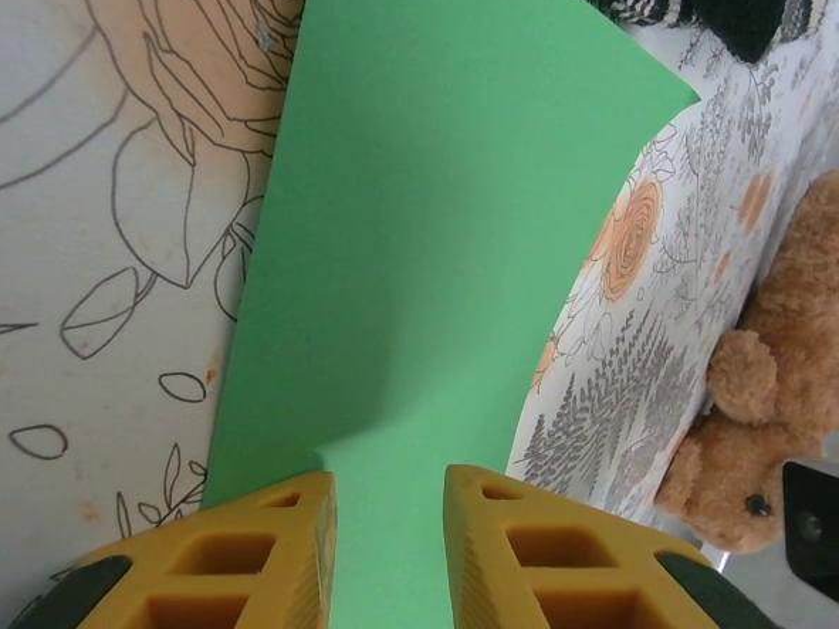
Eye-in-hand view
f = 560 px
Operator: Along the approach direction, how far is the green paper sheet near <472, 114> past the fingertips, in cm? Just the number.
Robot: 1.9
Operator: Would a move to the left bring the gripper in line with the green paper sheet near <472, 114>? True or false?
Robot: false
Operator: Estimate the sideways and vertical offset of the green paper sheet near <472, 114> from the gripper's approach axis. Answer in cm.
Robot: 1.2 to the right, 5.9 up
